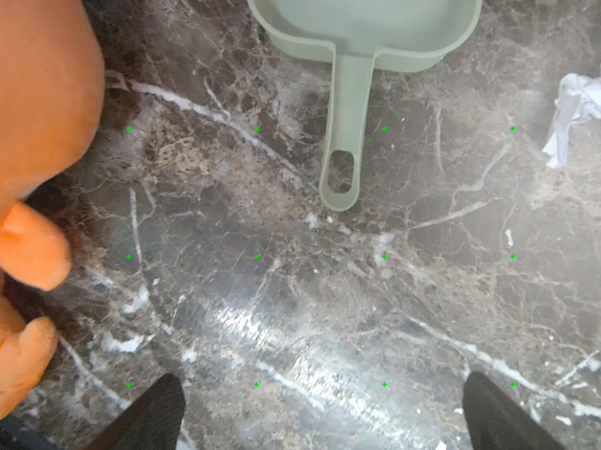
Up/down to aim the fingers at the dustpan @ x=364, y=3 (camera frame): up
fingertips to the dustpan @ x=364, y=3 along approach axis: 150 millimetres
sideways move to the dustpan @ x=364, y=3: right 29 millimetres
